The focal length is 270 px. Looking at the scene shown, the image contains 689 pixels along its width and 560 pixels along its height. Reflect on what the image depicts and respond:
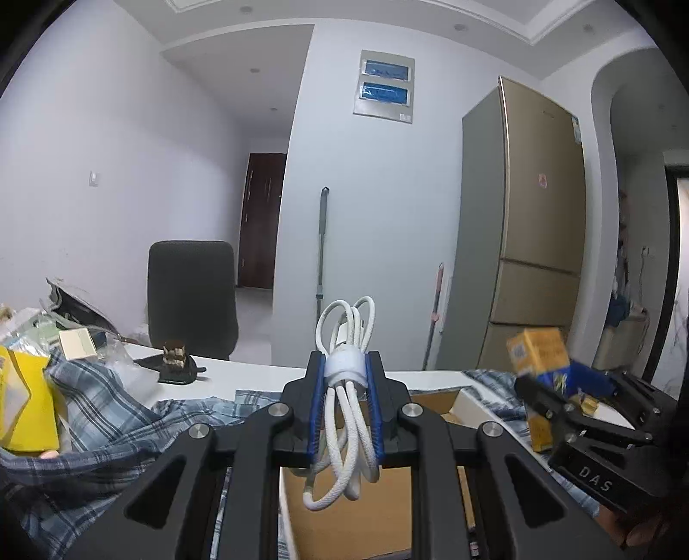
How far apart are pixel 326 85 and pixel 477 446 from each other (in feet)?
5.374

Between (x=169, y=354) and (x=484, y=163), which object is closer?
(x=169, y=354)

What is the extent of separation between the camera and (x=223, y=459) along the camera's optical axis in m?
0.062

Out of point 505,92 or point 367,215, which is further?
point 367,215

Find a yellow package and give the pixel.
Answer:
(24, 401)

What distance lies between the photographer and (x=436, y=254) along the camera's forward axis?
1.360 meters

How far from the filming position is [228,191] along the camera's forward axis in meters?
3.222

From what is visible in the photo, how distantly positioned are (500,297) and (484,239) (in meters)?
0.280

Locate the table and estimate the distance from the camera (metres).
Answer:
(241, 371), 0.399 metres

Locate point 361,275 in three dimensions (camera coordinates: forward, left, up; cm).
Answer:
(137.7, -8.8, 7.7)

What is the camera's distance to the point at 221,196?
3051mm

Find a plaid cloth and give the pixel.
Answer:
(108,409)

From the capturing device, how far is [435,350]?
1.458m

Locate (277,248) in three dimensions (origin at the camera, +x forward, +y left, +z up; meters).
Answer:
(1.343, 0.353, 0.221)

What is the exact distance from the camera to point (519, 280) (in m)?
0.878

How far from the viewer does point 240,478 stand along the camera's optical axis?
0.048 metres

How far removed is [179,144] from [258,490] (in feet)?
9.034

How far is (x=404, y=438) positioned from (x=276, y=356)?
1.486m

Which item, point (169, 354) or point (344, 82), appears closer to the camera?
point (169, 354)

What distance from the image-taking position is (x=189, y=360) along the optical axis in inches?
14.88
